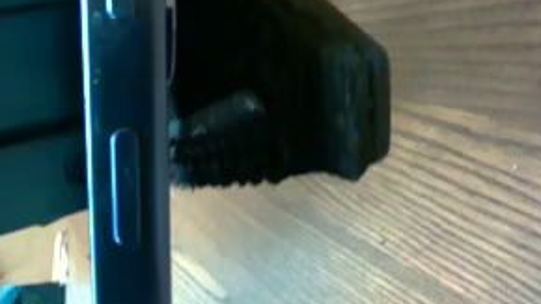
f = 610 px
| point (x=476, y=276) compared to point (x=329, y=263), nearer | point (x=476, y=276) |
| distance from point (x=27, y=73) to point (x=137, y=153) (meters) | 0.077 |
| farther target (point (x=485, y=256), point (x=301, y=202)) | point (x=301, y=202) |
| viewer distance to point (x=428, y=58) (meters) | 0.271 |
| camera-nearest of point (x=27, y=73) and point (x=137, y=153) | point (x=137, y=153) |
